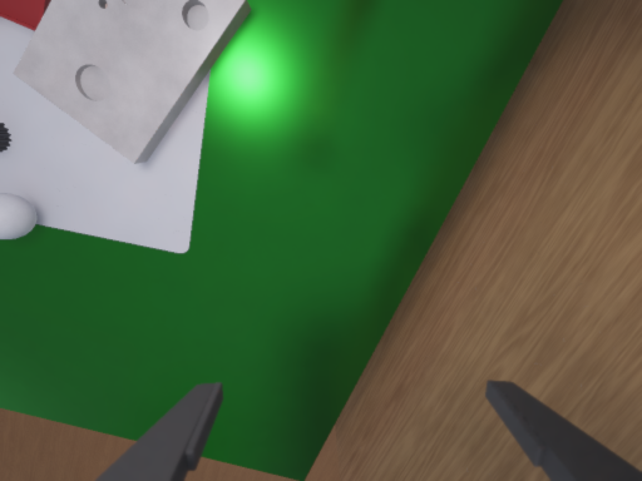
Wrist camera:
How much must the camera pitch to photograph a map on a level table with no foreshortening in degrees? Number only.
19
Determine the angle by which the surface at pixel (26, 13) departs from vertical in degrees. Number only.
90
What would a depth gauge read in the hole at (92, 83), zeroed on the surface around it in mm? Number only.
9
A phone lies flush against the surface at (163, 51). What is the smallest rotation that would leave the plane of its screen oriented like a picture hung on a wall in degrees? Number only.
90
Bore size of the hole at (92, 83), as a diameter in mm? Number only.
36
